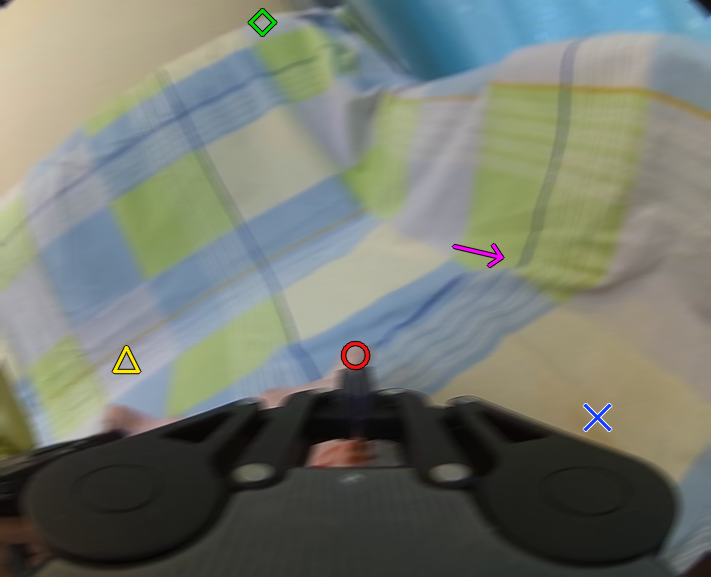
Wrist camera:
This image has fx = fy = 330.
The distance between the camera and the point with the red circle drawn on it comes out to 16.7 centimeters.
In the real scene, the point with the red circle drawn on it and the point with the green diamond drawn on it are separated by 67.0 centimeters, point to point.
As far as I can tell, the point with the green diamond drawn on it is 46.3 centimeters from the camera.
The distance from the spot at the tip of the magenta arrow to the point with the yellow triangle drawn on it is 55.8 centimeters.
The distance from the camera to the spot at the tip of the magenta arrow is 27.0 centimeters.
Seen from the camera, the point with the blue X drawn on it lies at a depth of 13.1 centimeters.
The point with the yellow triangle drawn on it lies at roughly 45.6 centimeters from the camera.
